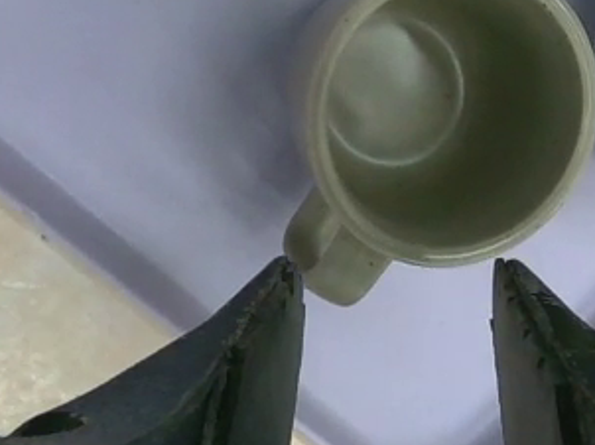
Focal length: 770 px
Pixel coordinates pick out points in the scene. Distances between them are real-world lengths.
The spot at (393, 396) and the spot at (34, 4) sit about 146 millimetres from each other.
The camera sees the spot at (584, 60) at a depth of 158 millimetres.
The distance between the lens and the spot at (367, 416) is 234 millimetres.
